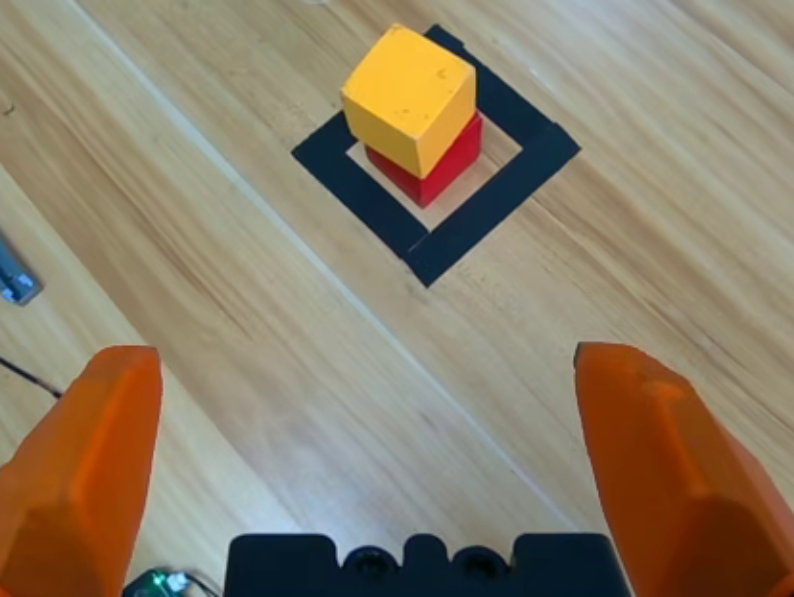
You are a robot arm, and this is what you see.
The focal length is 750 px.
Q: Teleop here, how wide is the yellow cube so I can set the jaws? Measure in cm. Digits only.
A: 5.1
